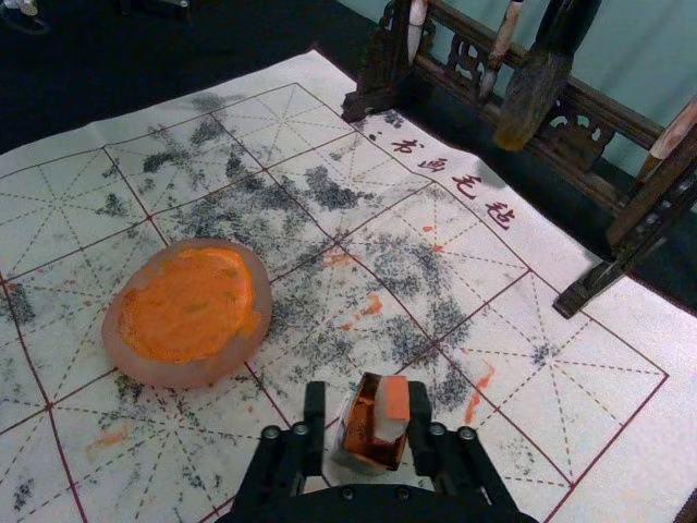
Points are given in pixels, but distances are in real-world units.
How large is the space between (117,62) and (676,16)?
49.5cm

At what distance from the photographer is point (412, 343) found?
10.26 inches

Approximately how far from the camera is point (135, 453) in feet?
0.709

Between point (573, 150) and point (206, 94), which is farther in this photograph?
point (206, 94)

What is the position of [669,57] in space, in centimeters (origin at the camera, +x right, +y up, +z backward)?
(24.2, 15.3, -31.8)

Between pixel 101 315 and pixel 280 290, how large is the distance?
11.1 cm

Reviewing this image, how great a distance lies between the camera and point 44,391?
0.769 feet

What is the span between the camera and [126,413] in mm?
228

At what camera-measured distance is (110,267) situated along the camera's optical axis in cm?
28.6

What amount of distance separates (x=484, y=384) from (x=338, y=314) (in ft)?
0.313

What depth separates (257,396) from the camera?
0.238 m

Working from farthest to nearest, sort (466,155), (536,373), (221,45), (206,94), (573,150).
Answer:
(221,45), (206,94), (466,155), (573,150), (536,373)

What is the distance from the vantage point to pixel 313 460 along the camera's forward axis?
13.0 centimetres

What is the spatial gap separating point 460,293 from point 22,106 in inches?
16.45

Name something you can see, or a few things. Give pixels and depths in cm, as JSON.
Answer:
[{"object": "block", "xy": [393, 406], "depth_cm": 14.8}]

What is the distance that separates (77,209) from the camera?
0.315m

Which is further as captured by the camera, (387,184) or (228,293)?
(387,184)

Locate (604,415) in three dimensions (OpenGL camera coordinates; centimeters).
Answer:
(14.6, -8.7, -23.9)
